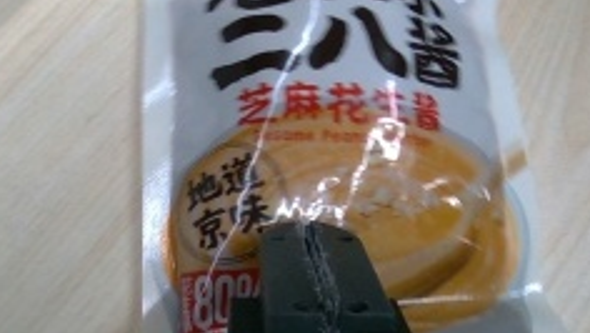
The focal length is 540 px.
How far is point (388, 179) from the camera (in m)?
0.113
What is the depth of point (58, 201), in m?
0.117
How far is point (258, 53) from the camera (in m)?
0.115
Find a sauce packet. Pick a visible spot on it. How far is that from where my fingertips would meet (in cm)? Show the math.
Where the fingertips would meet: pixel (304, 271), depth ≈ 11.4 cm
Sauce packet: pixel (333, 113), depth ≈ 11.2 cm
Forward = object depth − fingertip depth = 11.2 − 11.4 = -0.2 cm
Right of the fingertips ≈ 0.6 cm
Down from the fingertips ≈ -3.3 cm
Total distance = √(forward² + right² + down²) = √((-0.2)² + 0.6² + (-3.3)²) = 3.4 cm
